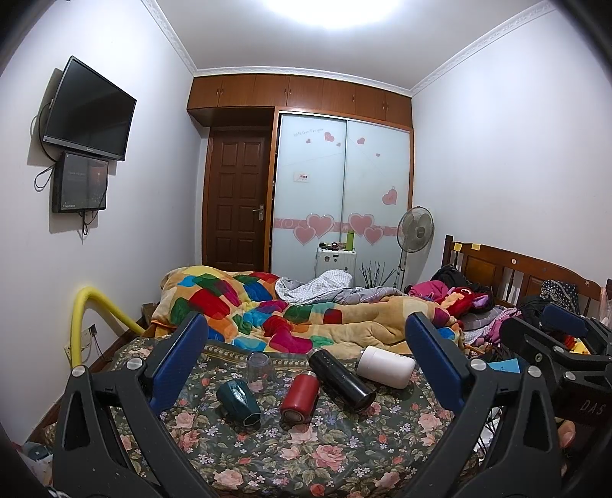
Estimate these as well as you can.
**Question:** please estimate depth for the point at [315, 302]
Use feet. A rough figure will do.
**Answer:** approximately 4 ft

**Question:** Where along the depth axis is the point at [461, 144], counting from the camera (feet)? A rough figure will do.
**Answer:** approximately 5 ft

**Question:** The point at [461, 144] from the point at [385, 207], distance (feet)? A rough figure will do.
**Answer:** approximately 4 ft

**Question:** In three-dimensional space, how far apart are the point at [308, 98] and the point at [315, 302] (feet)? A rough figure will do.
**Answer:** approximately 7 ft

